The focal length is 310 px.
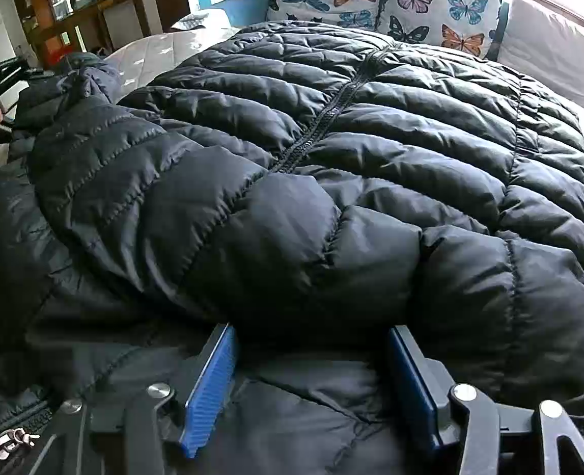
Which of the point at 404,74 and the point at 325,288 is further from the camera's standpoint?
the point at 404,74

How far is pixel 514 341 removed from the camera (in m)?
0.092

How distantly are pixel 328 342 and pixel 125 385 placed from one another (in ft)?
0.282

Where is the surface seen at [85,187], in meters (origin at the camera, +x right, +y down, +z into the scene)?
(-0.114, -0.028, 0.144)

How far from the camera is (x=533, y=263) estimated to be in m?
0.104

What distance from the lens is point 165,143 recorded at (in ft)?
0.525

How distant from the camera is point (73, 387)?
9.8 centimetres

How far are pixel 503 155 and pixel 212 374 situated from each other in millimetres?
212

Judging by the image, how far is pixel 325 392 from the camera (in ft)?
0.332

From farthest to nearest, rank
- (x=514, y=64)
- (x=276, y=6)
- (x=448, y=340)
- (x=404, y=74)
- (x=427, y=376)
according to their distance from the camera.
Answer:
(x=276, y=6) → (x=514, y=64) → (x=404, y=74) → (x=448, y=340) → (x=427, y=376)

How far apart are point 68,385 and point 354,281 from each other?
0.129m

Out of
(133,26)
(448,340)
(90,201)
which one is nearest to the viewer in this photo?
(448,340)

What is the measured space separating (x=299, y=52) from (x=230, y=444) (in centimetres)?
33.5

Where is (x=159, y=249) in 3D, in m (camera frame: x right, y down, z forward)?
(-0.058, 0.005, 0.127)

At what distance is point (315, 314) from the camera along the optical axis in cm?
11.4

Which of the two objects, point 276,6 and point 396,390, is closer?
point 396,390

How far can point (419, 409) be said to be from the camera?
0.072 meters

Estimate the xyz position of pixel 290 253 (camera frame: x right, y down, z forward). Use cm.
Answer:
(-0.1, 0.6, 11.5)

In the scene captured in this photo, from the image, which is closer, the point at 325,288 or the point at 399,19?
the point at 325,288

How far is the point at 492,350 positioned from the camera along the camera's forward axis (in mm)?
95

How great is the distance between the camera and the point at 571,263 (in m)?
0.101

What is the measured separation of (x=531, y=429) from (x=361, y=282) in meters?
0.077

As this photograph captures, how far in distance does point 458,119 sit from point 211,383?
231 mm
